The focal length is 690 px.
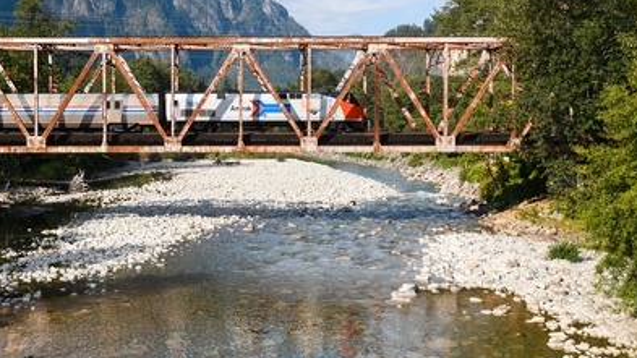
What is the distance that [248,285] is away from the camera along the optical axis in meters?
26.0

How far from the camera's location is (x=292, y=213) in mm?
44595

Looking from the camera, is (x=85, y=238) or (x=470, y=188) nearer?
(x=85, y=238)

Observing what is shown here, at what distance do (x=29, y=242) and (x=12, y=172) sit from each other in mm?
26800

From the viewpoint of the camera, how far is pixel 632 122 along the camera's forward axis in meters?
19.6

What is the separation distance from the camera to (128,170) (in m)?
75.9

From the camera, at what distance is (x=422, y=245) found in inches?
1339

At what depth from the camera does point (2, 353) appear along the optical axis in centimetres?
1791

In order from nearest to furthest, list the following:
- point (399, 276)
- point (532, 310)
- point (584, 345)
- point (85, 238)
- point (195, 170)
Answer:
point (584, 345), point (532, 310), point (399, 276), point (85, 238), point (195, 170)

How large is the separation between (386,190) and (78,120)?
1017 inches

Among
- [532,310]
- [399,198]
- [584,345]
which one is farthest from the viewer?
[399,198]

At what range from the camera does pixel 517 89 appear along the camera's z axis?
125ft

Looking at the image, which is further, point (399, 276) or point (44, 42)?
point (44, 42)

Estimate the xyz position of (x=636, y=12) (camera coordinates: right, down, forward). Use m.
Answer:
(16.16, -8.66, 37.60)

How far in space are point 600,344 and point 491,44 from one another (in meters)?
21.8

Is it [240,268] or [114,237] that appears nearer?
[240,268]

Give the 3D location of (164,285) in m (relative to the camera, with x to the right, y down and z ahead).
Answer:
(-5.74, 3.97, 25.59)

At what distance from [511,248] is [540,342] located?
12408 millimetres

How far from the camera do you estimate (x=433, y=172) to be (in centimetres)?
6796

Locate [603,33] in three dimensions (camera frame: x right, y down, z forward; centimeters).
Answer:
(1341, -701, 3464)

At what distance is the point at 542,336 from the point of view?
2043cm

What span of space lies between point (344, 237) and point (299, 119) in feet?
34.8

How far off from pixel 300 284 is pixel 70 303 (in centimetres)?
839
